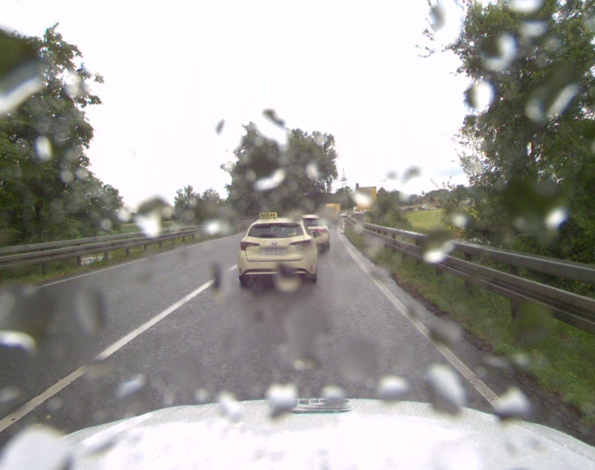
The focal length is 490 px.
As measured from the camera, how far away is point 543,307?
16.7 feet

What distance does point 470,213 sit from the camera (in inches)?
527

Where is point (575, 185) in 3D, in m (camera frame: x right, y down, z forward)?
(5.08, -0.90, 8.87)

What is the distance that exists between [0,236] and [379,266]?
12.0m

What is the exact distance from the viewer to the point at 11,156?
14678 mm

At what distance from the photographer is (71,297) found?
9746 mm

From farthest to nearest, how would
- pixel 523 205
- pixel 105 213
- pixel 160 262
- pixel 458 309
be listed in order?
pixel 105 213, pixel 160 262, pixel 523 205, pixel 458 309

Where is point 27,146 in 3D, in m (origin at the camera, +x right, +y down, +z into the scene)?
(-9.46, -3.08, 17.12)

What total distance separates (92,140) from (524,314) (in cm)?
1784

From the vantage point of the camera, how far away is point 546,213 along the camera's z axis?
9.08 m

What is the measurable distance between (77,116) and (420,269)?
12.6 m

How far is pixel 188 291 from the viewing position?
10041 millimetres

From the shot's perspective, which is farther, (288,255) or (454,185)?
(454,185)

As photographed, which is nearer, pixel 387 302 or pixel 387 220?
pixel 387 302

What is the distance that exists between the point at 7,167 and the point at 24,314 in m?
8.95

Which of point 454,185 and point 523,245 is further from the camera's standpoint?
point 454,185

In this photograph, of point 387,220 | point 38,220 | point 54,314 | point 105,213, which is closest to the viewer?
point 54,314

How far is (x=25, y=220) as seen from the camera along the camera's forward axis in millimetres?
18441

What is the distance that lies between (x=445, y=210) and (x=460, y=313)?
7378mm

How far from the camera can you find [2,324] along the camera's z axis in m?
7.32

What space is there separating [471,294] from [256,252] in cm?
432

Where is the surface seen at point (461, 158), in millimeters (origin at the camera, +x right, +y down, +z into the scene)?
(4682, -2156, 13848)

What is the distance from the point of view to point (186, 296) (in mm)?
9448
